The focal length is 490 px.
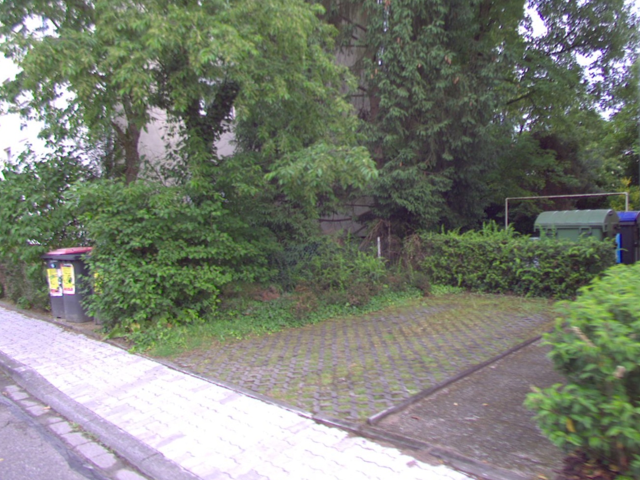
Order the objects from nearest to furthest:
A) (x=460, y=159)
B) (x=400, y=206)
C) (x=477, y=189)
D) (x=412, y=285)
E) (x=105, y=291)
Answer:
(x=105, y=291)
(x=412, y=285)
(x=400, y=206)
(x=460, y=159)
(x=477, y=189)

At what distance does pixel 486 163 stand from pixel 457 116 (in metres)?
2.08

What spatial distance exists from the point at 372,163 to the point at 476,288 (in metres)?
4.73

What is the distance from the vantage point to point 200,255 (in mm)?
6519

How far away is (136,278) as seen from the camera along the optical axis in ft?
20.4

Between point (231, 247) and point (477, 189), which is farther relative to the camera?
point (477, 189)

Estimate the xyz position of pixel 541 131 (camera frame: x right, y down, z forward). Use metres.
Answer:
(8.15, -3.86, 17.38)

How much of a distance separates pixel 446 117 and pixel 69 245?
750 centimetres

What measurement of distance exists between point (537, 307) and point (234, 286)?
15.0ft

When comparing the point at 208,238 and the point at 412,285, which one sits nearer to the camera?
the point at 208,238

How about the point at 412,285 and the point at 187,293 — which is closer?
the point at 187,293

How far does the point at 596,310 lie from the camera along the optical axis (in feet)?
21.7

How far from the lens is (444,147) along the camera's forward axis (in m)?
10.9

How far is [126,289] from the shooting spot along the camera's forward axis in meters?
6.12

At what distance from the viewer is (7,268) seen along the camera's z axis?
9.34 m

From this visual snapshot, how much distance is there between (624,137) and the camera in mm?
25327

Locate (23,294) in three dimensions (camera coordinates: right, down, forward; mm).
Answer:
(-5276, 940, 9364)

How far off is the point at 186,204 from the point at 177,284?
1.13m

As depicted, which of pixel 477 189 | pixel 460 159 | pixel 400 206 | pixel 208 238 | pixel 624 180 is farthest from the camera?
pixel 624 180

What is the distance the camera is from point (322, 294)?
8.04 metres

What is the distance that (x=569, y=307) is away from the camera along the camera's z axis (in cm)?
722

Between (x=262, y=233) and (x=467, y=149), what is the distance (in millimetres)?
5132

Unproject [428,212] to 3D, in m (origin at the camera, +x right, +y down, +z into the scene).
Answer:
(2.32, -0.57, 10.33)
